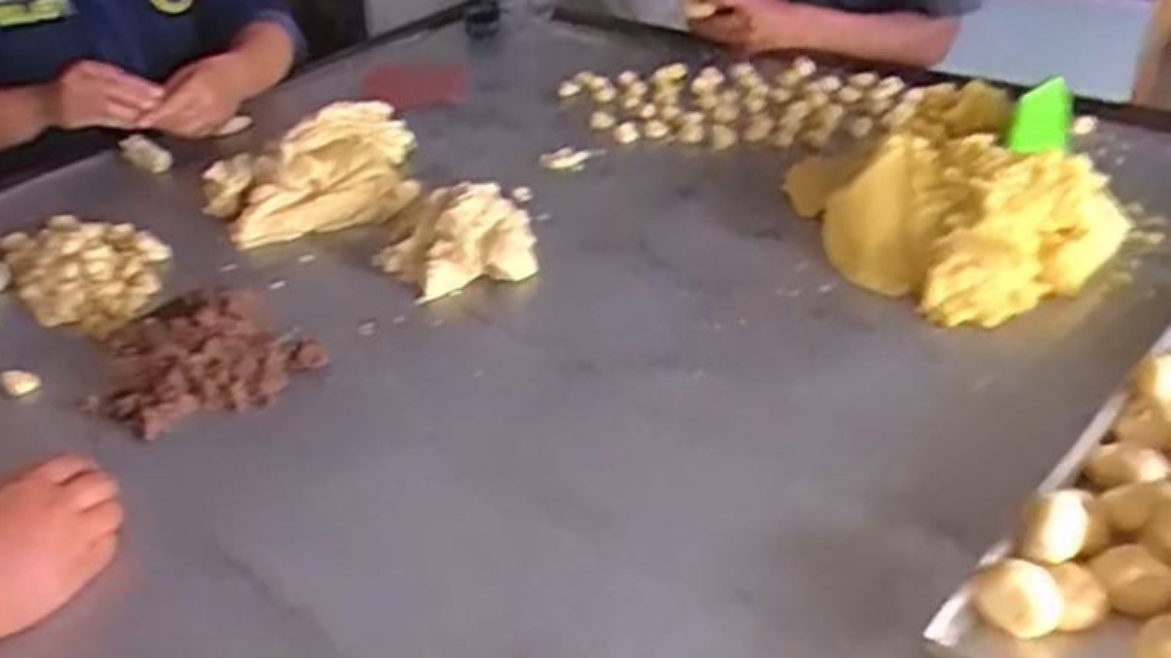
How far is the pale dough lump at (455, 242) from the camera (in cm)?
92.7
